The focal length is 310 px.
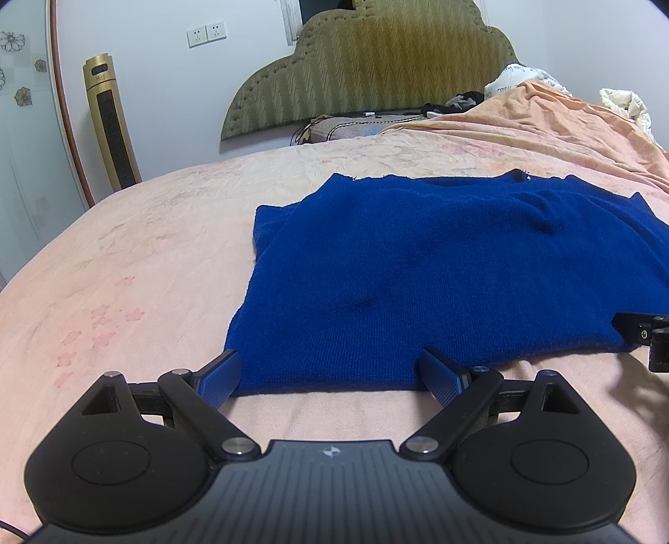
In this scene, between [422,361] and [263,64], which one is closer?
[422,361]

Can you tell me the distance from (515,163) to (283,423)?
0.472 m

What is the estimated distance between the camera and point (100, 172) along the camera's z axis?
1103 millimetres

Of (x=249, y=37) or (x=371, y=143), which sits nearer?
(x=371, y=143)

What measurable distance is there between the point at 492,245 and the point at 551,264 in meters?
0.048

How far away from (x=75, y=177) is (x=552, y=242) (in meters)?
1.651

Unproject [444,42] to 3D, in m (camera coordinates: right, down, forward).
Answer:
(0.597, -1.239, 1.216)

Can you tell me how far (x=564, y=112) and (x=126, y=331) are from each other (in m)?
0.914

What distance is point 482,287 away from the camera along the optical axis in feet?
0.565

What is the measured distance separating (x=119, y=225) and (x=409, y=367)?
44.9 centimetres

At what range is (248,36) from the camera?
40.82 inches

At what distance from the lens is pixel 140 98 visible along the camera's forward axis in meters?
1.015

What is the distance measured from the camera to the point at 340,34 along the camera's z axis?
3.601 feet

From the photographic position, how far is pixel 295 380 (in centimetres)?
13.9

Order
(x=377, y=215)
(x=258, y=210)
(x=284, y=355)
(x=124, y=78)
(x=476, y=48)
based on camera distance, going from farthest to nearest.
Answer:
(x=476, y=48)
(x=124, y=78)
(x=258, y=210)
(x=377, y=215)
(x=284, y=355)

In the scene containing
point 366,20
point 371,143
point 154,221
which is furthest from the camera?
point 366,20

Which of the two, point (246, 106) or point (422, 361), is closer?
point (422, 361)

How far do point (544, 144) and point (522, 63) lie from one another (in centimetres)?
175.7

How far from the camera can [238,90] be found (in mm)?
1130

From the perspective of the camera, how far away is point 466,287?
174 millimetres

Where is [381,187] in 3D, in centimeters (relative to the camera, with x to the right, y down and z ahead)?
(5.0, -9.0, 29.9)

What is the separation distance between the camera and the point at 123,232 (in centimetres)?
35.8

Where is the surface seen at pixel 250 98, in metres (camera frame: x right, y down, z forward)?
(-0.350, -0.774, 1.162)
